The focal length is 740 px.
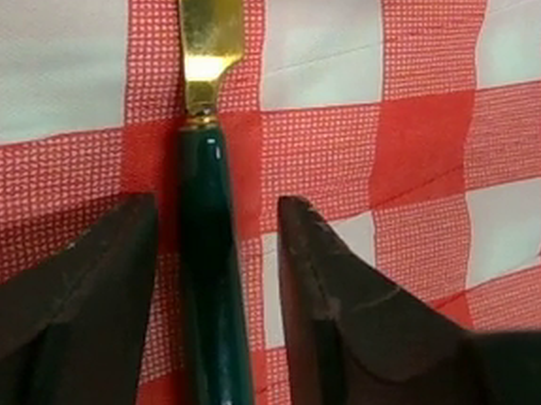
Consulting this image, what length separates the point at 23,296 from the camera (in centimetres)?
9.3

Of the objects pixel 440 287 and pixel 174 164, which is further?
pixel 440 287

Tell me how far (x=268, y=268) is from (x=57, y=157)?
0.187ft

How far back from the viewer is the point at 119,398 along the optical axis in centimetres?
12.5

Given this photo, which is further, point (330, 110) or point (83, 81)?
point (330, 110)

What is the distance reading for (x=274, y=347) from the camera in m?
0.175

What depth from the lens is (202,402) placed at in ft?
0.522

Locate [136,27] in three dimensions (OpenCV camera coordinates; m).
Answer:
(-0.026, -0.033, 0.138)

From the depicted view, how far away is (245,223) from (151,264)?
25 mm

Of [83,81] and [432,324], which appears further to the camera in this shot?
[83,81]

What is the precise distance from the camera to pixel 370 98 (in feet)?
0.572

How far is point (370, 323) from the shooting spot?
8.6 centimetres

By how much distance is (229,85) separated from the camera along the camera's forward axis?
153 mm

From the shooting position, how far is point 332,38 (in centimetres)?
16.5

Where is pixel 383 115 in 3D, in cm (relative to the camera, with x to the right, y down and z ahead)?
(2.7, -2.1, 17.8)

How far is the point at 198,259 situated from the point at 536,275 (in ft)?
0.378

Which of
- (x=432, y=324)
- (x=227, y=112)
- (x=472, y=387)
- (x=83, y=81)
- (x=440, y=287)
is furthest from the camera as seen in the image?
(x=440, y=287)

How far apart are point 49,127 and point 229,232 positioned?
0.042 metres

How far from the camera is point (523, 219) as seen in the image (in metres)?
0.214

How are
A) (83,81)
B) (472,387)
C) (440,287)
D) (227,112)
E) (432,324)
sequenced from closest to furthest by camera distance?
1. (472,387)
2. (432,324)
3. (83,81)
4. (227,112)
5. (440,287)

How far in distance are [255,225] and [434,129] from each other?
0.056m

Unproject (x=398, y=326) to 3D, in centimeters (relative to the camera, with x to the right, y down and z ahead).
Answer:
(1.4, 1.4, 8.4)
